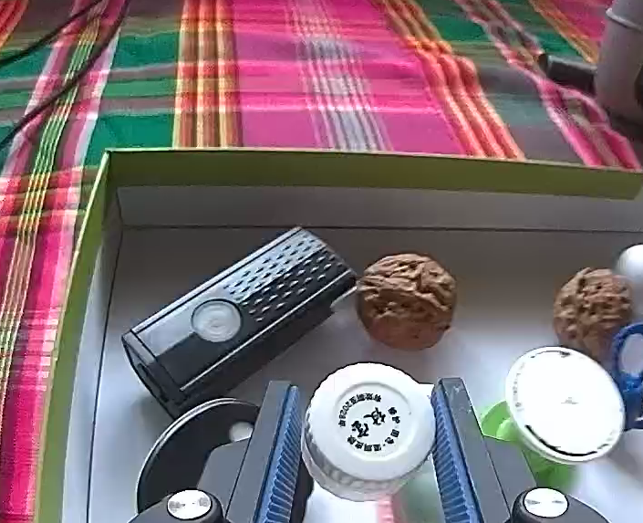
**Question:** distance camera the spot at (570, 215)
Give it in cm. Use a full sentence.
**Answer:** Looking through the camera, the spot at (570, 215) is about 21 cm away.

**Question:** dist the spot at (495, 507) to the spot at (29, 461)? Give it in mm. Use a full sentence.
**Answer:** The spot at (495, 507) and the spot at (29, 461) sit about 125 mm from each other.

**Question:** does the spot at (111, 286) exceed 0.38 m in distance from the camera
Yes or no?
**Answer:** no

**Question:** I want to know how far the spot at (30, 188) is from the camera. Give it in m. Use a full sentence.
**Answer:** The estimated depth of the spot at (30, 188) from the camera is 0.20 m.

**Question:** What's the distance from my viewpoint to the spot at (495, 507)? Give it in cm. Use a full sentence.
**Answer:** The camera is separated from the spot at (495, 507) by 8 cm.

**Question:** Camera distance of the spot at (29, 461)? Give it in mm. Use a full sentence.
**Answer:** The spot at (29, 461) lies at roughly 136 mm from the camera.

